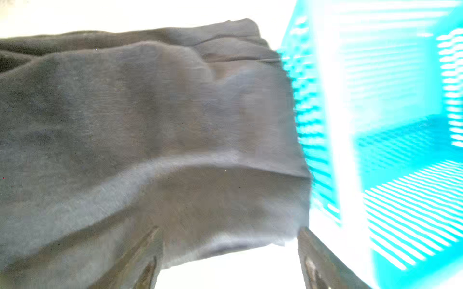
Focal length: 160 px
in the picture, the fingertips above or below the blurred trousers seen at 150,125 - below
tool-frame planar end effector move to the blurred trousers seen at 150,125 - 0.067 m left, then 0.039 m up
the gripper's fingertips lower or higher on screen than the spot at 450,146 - lower
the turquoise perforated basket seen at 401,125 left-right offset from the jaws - 0.264 m right
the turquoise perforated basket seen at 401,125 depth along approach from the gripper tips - 0.169 m
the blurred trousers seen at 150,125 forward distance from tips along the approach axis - 0.069 m
